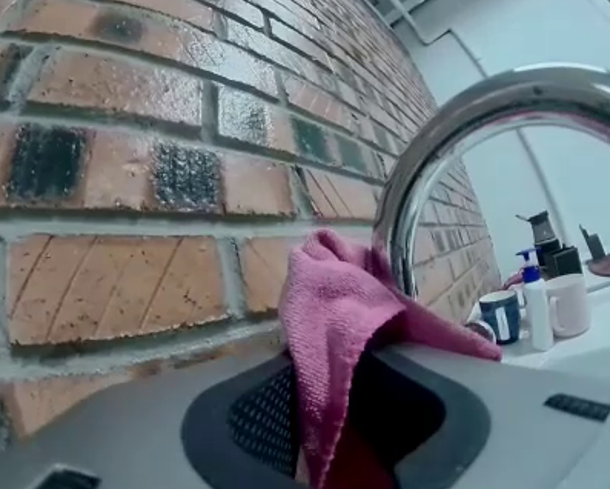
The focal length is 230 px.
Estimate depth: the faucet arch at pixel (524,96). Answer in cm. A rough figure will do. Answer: Maybe 5 centimetres.
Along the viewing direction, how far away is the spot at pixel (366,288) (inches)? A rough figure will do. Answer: About 4 inches from the camera.
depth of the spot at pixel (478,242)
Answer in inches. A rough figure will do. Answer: Approximately 29 inches.
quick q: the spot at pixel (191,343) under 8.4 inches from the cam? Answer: yep
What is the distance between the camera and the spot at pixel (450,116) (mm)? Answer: The depth is 71 millimetres.
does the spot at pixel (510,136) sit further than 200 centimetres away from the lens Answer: nope
